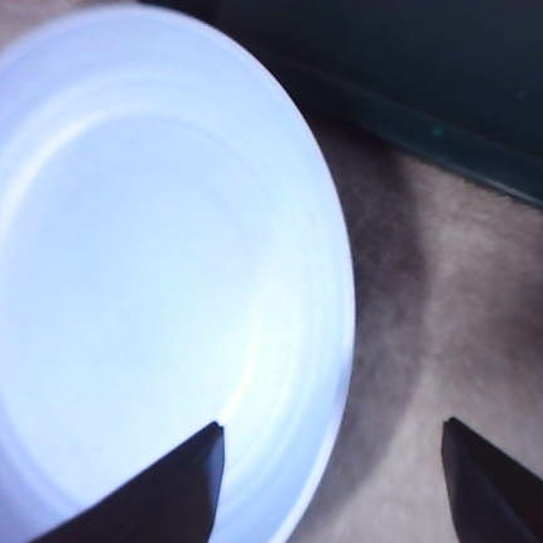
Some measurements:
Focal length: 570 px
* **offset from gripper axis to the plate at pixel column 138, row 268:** 0.071 m to the left, then 0.009 m up
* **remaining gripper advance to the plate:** 0.092 m
